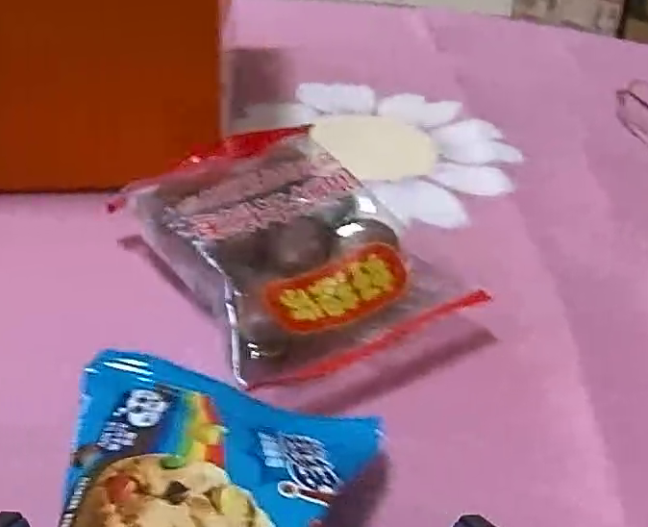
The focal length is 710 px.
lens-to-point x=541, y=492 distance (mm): 173
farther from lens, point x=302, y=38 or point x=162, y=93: point x=302, y=38
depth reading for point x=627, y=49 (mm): 507
